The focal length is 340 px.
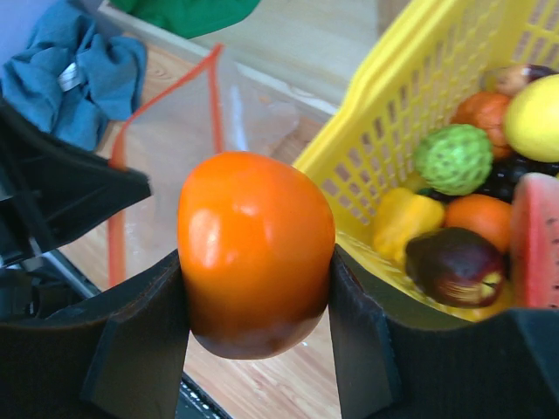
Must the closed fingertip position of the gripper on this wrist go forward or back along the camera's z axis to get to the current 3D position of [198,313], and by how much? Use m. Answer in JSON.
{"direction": "back", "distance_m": 0.035}

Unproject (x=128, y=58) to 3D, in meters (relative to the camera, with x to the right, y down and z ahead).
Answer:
(-0.271, -0.273, 0.616)

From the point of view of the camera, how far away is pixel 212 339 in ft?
0.381

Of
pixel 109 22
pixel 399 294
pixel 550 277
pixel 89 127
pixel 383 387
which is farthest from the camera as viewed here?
pixel 109 22

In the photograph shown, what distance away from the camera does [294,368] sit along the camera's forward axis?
0.439 m

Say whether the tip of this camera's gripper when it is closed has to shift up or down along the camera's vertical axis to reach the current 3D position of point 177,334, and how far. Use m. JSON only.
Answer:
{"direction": "down", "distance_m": 0.023}

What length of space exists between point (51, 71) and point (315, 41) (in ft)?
1.490

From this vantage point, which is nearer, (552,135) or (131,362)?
(131,362)

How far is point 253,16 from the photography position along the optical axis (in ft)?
1.911

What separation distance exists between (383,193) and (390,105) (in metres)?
0.137

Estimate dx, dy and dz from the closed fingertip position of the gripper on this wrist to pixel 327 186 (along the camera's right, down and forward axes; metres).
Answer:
(0.052, -0.038, 0.152)

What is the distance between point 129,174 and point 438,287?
0.896 ft

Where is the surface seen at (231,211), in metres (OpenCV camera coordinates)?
(-0.014, 0.001, 0.107)

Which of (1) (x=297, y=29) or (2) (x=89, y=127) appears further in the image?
(2) (x=89, y=127)

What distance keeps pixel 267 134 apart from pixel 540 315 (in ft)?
1.671

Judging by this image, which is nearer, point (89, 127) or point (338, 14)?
point (338, 14)

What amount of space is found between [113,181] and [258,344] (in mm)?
180

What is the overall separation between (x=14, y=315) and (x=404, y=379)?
0.555 meters

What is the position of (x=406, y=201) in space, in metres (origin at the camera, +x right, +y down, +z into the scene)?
(0.143, -0.007, 0.375)

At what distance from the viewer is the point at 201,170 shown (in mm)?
118

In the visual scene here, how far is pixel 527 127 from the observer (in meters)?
0.311

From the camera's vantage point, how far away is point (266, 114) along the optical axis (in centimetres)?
53.3

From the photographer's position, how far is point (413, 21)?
0.237m

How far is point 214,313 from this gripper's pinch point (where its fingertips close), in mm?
44

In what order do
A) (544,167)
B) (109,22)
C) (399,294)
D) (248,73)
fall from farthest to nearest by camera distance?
(109,22) → (248,73) → (544,167) → (399,294)

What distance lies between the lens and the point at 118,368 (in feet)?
0.229

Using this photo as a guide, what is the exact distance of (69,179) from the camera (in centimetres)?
21.8
